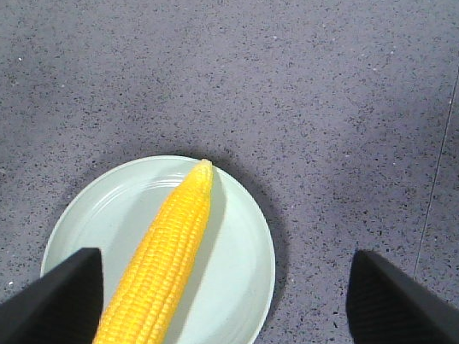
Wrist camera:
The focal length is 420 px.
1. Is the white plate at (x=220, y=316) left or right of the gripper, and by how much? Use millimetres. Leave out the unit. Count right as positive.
-4
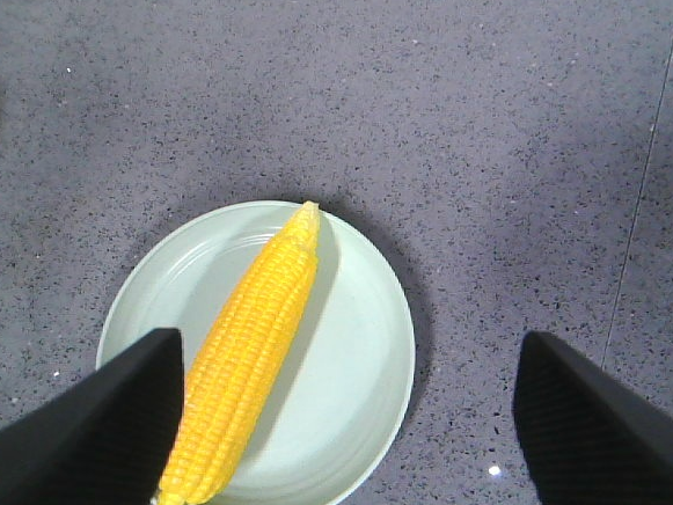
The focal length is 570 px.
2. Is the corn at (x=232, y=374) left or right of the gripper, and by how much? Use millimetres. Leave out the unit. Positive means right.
-65
